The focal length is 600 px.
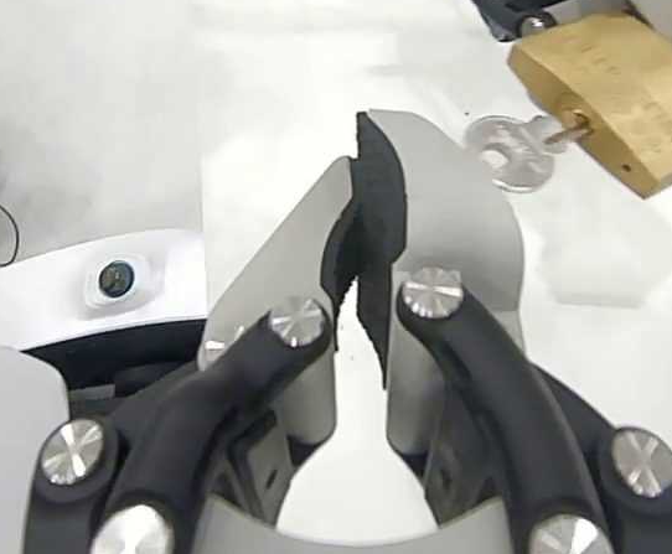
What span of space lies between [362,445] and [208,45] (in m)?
0.297

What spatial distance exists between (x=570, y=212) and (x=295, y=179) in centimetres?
16.3

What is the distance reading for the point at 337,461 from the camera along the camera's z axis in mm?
333

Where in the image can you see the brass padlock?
(627, 101)

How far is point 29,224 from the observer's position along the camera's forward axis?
1.549 m

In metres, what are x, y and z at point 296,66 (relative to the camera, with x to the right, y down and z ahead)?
(-0.022, -0.143, 0.387)

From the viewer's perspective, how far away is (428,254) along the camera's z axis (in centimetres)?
9.9

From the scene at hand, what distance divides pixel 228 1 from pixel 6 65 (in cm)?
165.8

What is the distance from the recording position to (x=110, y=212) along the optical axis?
1.454m

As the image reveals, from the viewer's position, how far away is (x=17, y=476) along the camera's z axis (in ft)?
1.407

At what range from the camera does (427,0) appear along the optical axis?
13.99 inches

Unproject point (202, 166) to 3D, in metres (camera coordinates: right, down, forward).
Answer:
(-0.088, -0.076, 0.404)

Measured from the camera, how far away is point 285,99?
0.386 metres

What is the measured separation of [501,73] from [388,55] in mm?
74

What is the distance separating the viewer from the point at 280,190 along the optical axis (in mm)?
375
